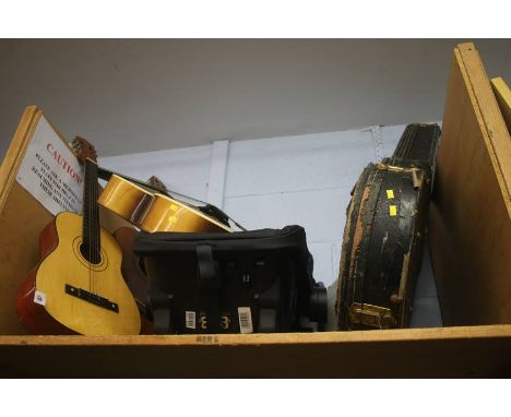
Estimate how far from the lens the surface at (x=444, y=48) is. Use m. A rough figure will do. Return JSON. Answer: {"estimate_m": 3.37}
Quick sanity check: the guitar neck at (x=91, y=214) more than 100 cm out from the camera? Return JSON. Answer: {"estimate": true}
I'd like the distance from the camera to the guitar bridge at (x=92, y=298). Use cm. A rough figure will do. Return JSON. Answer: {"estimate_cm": 260}
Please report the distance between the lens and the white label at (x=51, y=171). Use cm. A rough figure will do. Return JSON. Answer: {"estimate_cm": 291}
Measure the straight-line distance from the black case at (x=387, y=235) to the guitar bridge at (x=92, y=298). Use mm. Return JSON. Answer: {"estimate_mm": 1064}
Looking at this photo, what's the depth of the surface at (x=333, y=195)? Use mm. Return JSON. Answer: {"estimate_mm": 3574}
